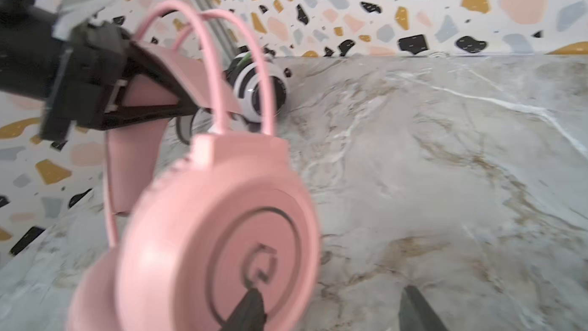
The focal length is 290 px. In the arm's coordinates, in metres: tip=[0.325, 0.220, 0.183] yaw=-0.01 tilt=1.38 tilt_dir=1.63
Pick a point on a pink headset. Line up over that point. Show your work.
Pink headset: pixel (224, 233)
Where the gripper would land: below the picture
Gap right in the picture ≈ -0.048 m
Gap up in the picture ≈ 0.034 m
Picture right, in the arm's axes = (cos(yaw), sin(yaw)) = (cos(-0.01), sin(-0.01)) = (1.000, -0.010)
Picture up, in the arm's axes = (-sin(yaw), cos(yaw)) = (0.010, 1.000)
Move = gap right × picture right + gap up × picture up = -0.048 × (1.000, -0.010) + 0.034 × (0.010, 1.000) = (-0.048, 0.034) m
Target = tip + move = (0.325, 0.220) + (-0.048, 0.034) = (0.277, 0.254) m
Distance to move = √((-0.048)² + 0.034²) = 0.059 m
Already lined up (within 0.02 m)? 0.059 ≥ 0.02, so no
